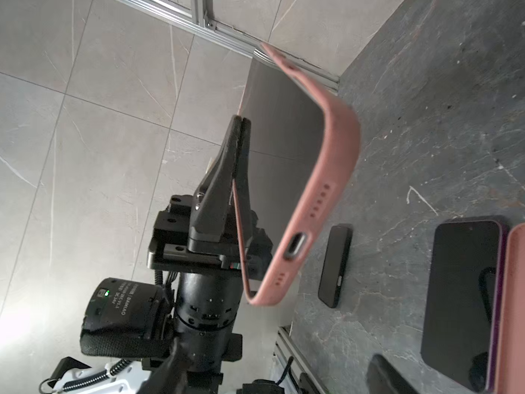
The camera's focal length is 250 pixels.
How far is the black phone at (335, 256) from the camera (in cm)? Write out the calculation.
Actual span ~ 15.1 cm
Endpoints: (326, 304), (342, 225)
Span in the image = sqrt((342 - 326)**2 + (304 - 225)**2) = 81 px
Depth = focal length * actual span / span in the image = 250 * 15.1 / 81 = 46.6 cm
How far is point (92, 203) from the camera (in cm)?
63.6
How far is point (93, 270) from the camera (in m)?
0.633
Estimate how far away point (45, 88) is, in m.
0.617
